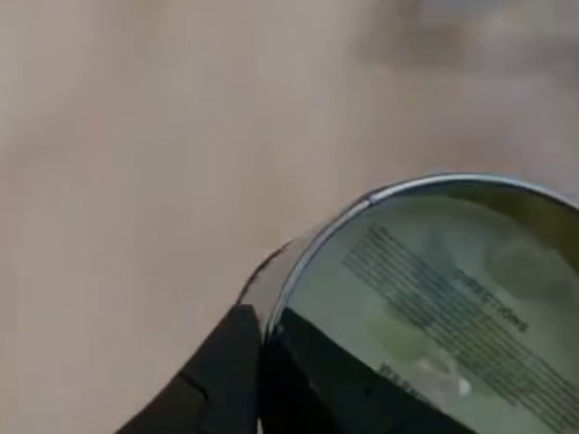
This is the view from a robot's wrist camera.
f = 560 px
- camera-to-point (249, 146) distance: 381 mm.
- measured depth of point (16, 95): 344 mm.
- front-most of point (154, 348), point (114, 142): Point (154, 348).
